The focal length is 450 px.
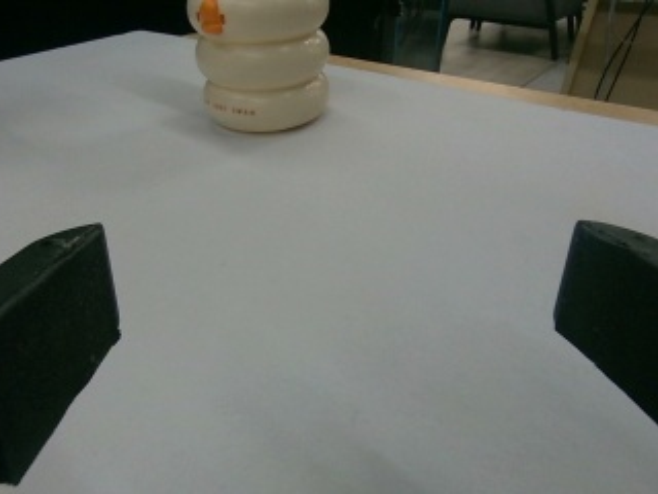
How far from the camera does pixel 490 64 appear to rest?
2845 mm

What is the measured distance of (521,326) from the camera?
0.18 metres

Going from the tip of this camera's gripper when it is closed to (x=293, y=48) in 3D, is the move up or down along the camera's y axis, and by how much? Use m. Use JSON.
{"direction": "up", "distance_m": 0.146}

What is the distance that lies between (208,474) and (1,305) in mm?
100

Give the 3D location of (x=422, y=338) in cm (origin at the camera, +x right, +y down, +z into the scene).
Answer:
(3.7, 3.6, 17.9)

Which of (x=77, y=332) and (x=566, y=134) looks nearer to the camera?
(x=77, y=332)

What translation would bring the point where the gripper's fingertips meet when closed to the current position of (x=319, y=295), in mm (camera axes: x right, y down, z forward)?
(-7, 15, 87)

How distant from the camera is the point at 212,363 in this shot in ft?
0.56

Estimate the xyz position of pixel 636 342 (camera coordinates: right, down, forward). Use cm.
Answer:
(5.0, 1.6, 7.6)

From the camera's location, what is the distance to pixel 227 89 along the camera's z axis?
326 millimetres

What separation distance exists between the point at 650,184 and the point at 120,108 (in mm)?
407

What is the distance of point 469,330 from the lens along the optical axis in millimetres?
183

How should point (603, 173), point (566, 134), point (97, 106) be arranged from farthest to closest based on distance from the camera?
point (97, 106)
point (566, 134)
point (603, 173)

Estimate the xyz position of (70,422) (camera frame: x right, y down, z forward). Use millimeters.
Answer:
(-89, 61, 149)

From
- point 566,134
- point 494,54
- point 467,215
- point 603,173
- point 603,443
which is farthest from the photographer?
point 494,54

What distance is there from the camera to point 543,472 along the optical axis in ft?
0.45

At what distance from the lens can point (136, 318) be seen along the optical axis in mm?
189

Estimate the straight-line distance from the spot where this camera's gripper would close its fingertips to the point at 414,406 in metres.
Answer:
0.07

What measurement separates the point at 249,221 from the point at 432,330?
11.8cm

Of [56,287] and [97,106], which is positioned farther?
[97,106]

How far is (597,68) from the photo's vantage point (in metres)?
1.31

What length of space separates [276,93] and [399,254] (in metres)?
0.17

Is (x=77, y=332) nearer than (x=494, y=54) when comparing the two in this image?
Yes

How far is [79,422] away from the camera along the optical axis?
149 mm

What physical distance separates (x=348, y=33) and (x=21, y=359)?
4.986 feet

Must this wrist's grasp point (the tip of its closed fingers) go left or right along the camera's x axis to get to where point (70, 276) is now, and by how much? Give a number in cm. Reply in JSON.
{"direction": "left", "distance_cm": 4.6}

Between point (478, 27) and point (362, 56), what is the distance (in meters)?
2.61
